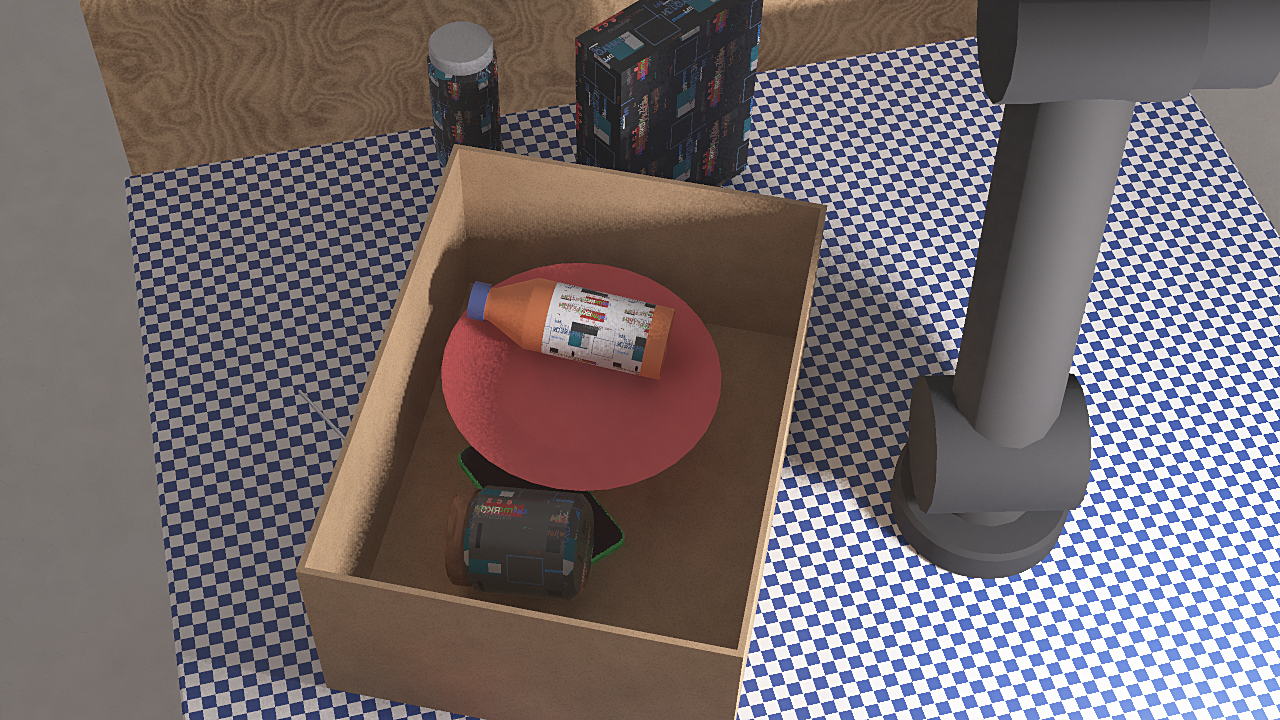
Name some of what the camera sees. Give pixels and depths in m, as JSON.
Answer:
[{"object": "plate", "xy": [581, 401], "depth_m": 1.362}]

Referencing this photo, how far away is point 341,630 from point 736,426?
15.28 inches

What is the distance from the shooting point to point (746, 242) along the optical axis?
1408mm

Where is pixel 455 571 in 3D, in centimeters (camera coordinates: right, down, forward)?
(-13.6, 15.6, 129.2)

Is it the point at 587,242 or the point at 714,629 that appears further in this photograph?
the point at 587,242

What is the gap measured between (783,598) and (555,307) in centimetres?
28.4

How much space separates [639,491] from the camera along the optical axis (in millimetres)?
1396

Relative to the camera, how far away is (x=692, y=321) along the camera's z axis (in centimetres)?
139.3

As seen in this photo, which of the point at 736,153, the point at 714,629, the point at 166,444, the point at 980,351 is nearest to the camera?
the point at 980,351

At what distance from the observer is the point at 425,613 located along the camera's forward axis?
1.164 meters

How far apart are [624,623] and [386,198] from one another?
484 mm

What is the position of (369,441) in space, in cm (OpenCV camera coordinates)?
(-19.7, 5.9, 127.0)

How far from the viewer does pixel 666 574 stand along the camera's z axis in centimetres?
135.1

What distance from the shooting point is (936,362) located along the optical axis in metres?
1.484

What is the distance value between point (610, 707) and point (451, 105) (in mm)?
575

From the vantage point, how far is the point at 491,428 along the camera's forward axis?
1332 millimetres

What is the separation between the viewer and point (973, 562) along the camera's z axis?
1336 millimetres

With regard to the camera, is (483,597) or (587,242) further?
(587,242)
